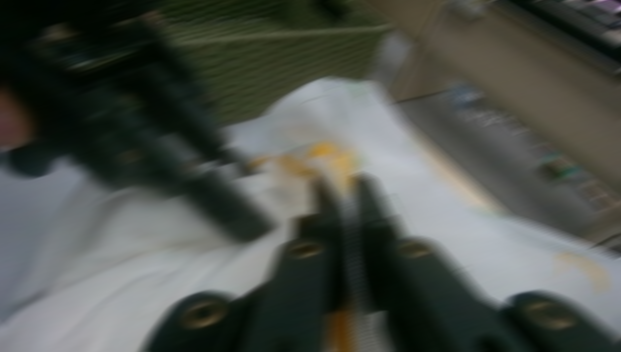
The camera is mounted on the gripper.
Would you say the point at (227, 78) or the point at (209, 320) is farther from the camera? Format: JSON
{"value": "point at (227, 78)"}
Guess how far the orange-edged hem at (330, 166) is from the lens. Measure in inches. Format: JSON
{"value_in": 4.1}
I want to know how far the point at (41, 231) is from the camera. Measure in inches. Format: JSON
{"value_in": 10.5}
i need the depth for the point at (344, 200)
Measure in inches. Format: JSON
{"value_in": 3.6}
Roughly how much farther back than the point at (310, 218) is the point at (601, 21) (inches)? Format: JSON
{"value_in": 39.8}
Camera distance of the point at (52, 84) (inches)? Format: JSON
{"value_in": 4.4}
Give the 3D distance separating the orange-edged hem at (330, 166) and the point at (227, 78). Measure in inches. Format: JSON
{"value_in": 11.6}
